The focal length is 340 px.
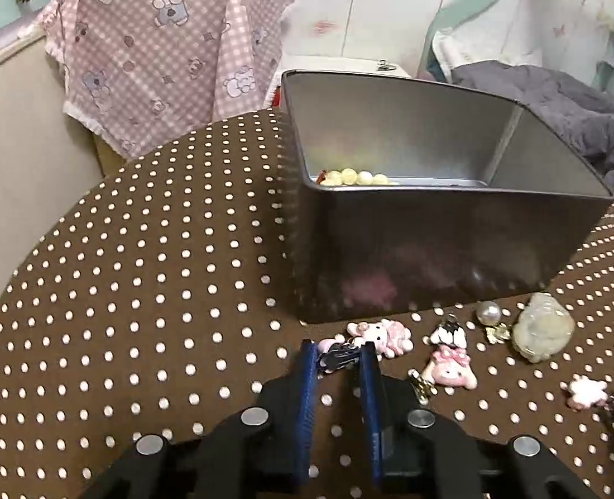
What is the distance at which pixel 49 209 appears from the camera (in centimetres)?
67.1

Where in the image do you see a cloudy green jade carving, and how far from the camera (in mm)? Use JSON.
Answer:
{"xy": [543, 328], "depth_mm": 129}

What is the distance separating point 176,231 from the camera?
0.165 meters

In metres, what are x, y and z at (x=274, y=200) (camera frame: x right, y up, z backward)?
(-0.018, 0.027, -0.185)

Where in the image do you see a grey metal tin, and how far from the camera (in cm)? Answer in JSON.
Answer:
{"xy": [427, 251], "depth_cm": 11.1}

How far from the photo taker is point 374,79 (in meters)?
0.150

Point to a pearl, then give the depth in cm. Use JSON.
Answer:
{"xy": [489, 313], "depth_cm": 13.3}

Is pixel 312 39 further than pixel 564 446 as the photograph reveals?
Yes

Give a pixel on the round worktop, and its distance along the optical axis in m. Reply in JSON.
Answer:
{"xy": [123, 313], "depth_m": 0.131}

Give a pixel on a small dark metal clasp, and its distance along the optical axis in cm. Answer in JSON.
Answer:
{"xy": [337, 355], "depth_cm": 12.0}

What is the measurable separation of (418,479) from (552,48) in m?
2.043

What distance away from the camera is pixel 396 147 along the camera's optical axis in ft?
0.601

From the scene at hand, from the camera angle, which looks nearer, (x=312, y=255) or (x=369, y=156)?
(x=312, y=255)

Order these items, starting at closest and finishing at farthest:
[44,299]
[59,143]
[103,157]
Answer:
[44,299]
[59,143]
[103,157]

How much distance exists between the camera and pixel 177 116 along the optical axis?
0.777 metres

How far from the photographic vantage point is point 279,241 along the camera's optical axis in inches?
6.50

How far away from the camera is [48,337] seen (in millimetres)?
118

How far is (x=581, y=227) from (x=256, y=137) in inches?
8.00

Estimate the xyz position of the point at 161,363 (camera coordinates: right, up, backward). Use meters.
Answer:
(-0.056, -0.042, -0.118)

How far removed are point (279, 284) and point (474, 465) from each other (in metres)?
0.108

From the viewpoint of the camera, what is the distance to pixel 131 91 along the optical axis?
722 mm

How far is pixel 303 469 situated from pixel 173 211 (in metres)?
0.146
